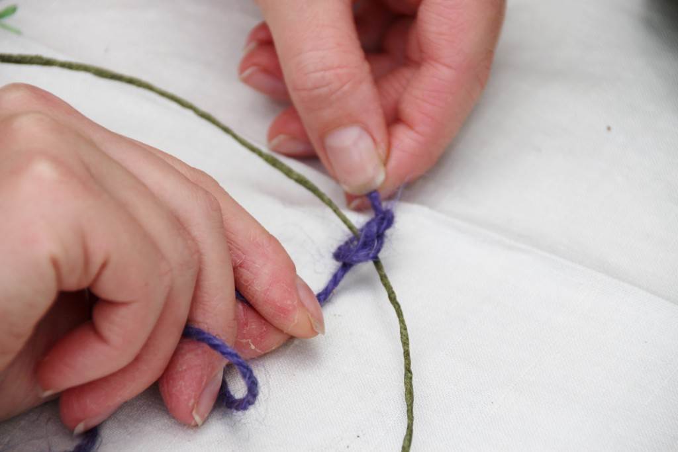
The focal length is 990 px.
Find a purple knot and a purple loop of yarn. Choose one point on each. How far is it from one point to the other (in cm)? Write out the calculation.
Purple knot: at (361, 245), depth ≈ 24.1 cm
Purple loop of yarn: at (233, 361), depth ≈ 20.4 cm
Offset across the image ≈ 3.6 cm
Depth offset = 24.1 - 20.4 = 3.7 cm
Distance = sqrt(offset across the image^2 + depth offset^2) = sqrt(3.6^2 + 3.7^2) = 5.2 cm
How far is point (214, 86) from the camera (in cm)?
28.8
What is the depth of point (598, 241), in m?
0.250
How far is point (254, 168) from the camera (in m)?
0.266
